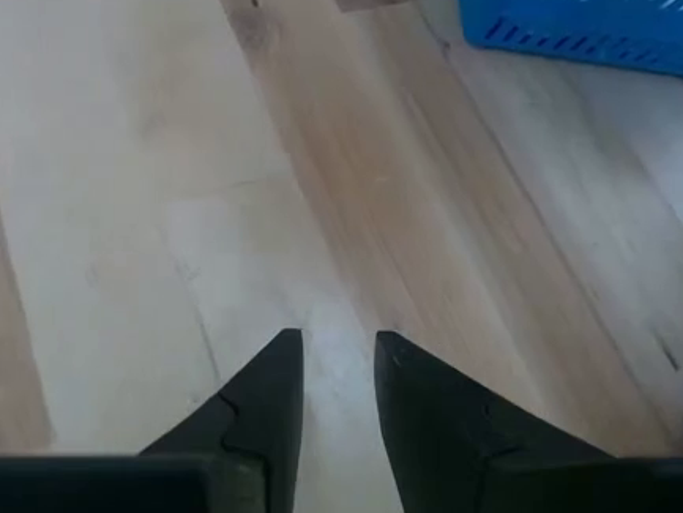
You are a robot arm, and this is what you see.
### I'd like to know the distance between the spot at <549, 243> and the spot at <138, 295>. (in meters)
~0.129 m

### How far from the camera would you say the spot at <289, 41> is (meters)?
~0.182 m

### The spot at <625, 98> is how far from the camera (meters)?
~0.211 m

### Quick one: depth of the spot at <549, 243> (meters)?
~0.173 m

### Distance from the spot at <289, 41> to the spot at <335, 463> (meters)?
~0.140 m

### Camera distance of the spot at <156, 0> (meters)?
~0.174 m

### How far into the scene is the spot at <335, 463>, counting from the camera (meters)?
~0.131 m

